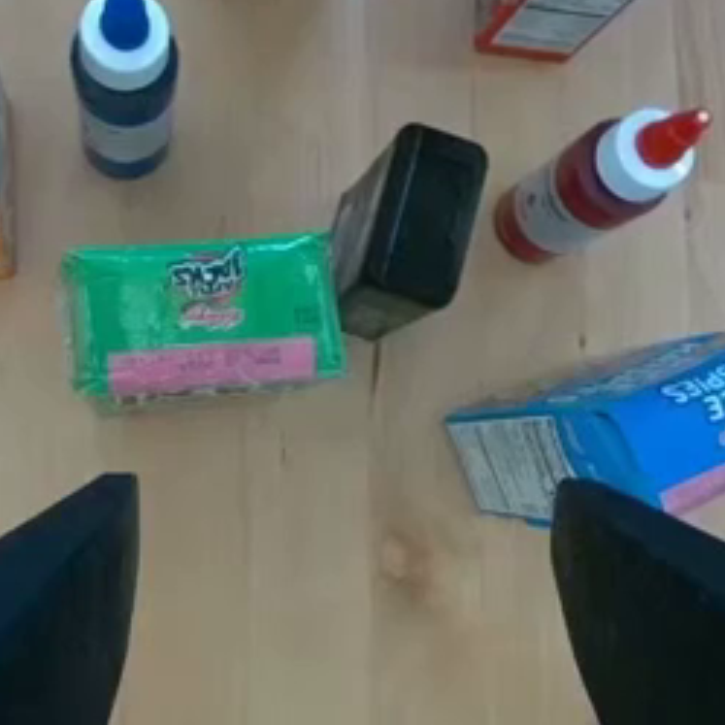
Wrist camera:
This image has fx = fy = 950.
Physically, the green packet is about 70 mm in length.
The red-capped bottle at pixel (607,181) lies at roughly 309 mm from the camera.
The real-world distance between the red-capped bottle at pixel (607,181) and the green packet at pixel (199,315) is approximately 153 mm.
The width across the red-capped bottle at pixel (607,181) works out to 32 mm.
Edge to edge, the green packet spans 40 mm.
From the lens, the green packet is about 243 mm away.
